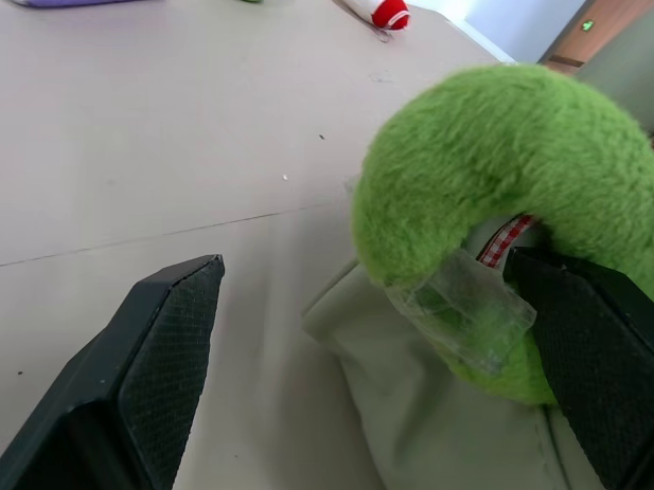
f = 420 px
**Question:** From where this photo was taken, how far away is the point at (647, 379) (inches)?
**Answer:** 2.3 in

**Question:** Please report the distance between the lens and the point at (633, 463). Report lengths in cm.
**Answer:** 6.3 cm

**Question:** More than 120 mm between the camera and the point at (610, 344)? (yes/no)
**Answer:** no

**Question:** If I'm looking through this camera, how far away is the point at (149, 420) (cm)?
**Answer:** 6.4 cm

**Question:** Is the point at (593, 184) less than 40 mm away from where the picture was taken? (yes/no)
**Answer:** no

